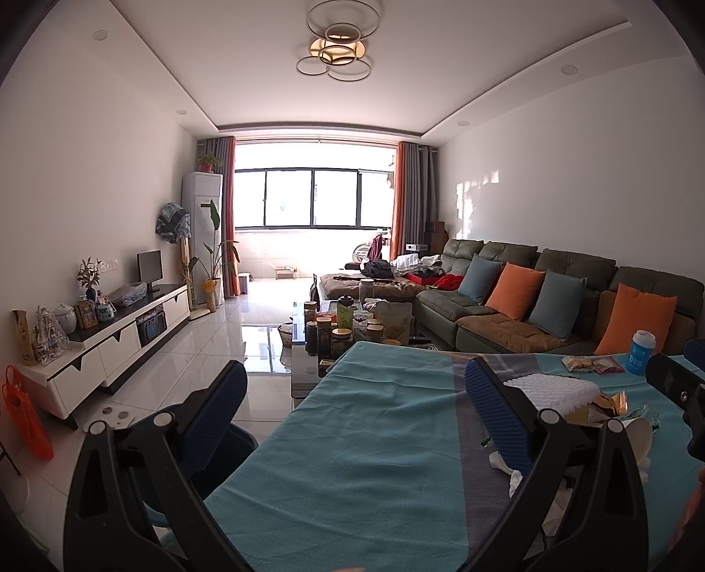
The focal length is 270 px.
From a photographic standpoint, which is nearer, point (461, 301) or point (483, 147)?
point (461, 301)

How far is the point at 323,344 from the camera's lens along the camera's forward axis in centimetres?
118.5

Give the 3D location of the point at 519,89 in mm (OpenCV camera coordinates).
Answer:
(1476, -1747, 1613)

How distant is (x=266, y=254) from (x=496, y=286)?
4070 mm

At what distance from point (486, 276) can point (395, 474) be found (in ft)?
7.309

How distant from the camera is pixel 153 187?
2.160m

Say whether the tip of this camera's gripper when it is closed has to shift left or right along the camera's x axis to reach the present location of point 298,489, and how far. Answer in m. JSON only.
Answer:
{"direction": "left", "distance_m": 0.049}

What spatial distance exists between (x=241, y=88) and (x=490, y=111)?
8.512ft

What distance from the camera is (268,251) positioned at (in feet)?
15.977

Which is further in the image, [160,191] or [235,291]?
[235,291]

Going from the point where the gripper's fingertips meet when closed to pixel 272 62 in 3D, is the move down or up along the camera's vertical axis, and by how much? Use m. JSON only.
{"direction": "up", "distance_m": 1.879}

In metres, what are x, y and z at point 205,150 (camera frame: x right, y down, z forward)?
(-2.153, -1.930, 3.132)

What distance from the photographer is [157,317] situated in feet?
5.956

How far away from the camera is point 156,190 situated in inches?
87.24

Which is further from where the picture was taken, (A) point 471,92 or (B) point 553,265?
(A) point 471,92

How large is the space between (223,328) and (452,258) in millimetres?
2615

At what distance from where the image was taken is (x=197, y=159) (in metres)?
3.112

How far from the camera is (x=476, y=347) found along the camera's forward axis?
155.7 centimetres

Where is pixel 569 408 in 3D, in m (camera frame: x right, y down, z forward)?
(0.179, 0.104, 0.154)

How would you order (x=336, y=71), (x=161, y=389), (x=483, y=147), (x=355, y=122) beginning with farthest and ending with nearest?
(x=355, y=122)
(x=483, y=147)
(x=336, y=71)
(x=161, y=389)

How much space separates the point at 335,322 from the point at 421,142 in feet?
11.332

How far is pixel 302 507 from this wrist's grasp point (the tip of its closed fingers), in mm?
156

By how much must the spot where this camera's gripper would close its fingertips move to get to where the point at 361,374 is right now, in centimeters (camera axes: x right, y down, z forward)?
(1.0, 10.2, 26.6)

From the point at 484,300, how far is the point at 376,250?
217.2 centimetres

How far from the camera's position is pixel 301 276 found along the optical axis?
5.016 m

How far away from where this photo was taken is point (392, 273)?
312.7 centimetres

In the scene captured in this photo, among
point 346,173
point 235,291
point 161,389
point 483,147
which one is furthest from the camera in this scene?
point 346,173
